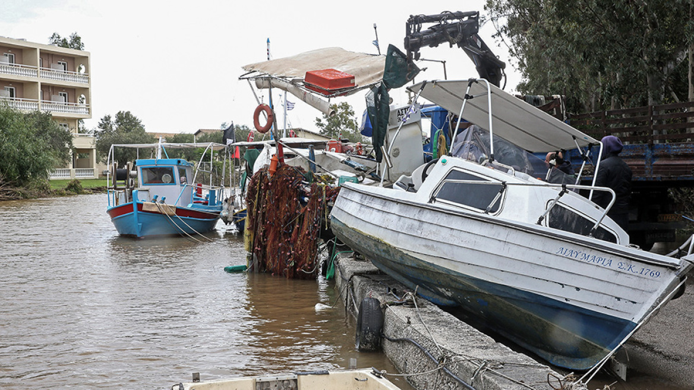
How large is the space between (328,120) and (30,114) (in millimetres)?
22666

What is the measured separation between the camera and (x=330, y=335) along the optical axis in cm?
821

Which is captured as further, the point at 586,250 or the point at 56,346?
the point at 56,346

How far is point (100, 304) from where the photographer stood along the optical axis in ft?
34.7

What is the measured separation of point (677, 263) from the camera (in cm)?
507

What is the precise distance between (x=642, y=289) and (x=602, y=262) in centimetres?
37

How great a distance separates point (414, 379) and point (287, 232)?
21.4 ft

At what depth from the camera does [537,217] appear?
635 centimetres

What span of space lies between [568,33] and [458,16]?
6767 millimetres

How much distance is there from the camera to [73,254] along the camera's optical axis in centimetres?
1716

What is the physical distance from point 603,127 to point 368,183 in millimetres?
5470

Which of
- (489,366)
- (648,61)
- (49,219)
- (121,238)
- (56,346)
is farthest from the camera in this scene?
(49,219)

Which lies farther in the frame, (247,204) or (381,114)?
(247,204)

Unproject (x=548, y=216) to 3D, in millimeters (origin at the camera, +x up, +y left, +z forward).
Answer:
(-212, -1965, 6250)

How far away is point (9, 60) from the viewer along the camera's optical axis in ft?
167

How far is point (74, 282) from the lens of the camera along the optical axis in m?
12.9

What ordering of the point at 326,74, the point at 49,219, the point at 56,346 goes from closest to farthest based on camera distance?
the point at 56,346
the point at 326,74
the point at 49,219

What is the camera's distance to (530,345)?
6.48 m

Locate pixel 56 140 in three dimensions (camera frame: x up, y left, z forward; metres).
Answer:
(4.10, 21.90, 48.28)

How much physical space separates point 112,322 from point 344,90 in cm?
581

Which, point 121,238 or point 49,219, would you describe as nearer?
point 121,238

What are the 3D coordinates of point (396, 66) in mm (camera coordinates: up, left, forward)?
(1861, -721, 9297)

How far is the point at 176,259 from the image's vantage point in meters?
16.2
